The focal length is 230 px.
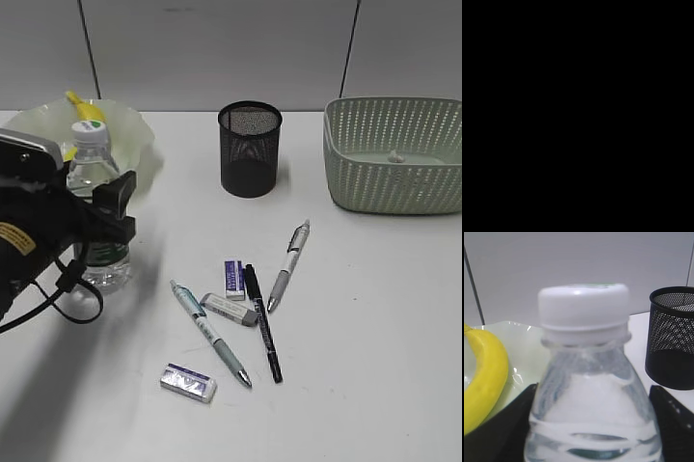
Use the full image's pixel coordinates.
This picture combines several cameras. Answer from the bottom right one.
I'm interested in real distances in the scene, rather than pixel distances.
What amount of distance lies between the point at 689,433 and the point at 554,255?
350 mm

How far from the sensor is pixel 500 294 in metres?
0.377

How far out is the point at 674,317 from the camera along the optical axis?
0.243m

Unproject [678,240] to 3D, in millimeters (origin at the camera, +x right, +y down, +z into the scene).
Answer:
(180, -193, 417)

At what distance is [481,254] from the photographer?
0.343 meters

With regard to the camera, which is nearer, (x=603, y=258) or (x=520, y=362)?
(x=520, y=362)

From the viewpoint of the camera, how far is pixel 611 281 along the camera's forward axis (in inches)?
16.57

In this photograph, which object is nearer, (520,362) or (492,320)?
(520,362)

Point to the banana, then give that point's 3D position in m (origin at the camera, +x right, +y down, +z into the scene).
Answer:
(479, 381), at (-0.103, 0.036, 0.254)

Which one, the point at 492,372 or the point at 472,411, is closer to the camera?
the point at 472,411

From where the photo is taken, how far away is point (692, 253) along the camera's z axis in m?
0.439

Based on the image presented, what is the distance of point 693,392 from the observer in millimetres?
274

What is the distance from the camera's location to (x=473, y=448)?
6.9cm

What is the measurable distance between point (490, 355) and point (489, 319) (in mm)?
126

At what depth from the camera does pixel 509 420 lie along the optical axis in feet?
0.284

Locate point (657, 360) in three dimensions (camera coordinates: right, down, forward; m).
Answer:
(0.095, 0.016, 0.284)

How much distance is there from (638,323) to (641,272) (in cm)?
9.6

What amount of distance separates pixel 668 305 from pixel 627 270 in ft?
0.525
